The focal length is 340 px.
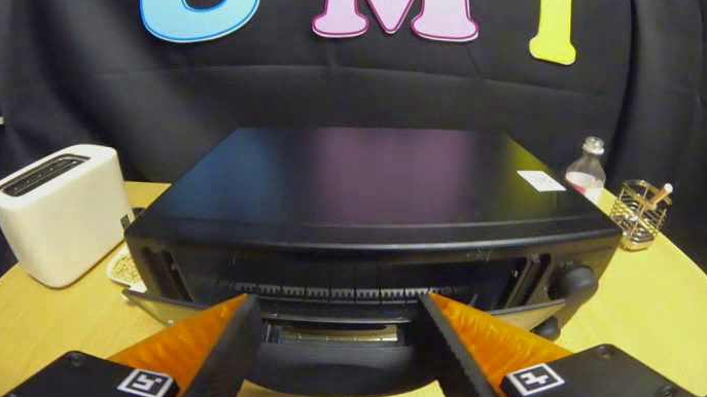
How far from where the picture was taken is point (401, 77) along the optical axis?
65.4 centimetres

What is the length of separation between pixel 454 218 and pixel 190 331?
155 mm

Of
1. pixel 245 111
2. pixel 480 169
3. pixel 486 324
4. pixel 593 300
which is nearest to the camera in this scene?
pixel 486 324

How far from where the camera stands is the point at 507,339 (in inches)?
3.99

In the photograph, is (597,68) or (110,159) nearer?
(110,159)

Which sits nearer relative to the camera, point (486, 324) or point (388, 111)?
point (486, 324)

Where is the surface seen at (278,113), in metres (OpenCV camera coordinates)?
(-0.155, -0.200, 0.663)

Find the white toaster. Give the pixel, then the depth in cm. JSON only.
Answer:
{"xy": [65, 211], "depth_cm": 31.0}

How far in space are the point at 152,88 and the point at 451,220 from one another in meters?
0.69

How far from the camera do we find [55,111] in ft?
1.84

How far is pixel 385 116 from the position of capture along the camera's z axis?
69.2cm

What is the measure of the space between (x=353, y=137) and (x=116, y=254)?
14.87 inches

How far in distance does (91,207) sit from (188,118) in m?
0.35

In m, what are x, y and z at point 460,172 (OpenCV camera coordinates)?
(0.084, -0.022, 0.256)

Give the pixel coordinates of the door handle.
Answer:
(333, 314)

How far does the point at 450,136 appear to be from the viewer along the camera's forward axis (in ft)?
1.11

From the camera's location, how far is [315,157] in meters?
0.28

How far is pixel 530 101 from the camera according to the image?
0.71 meters

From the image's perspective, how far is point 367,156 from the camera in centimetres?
28.2
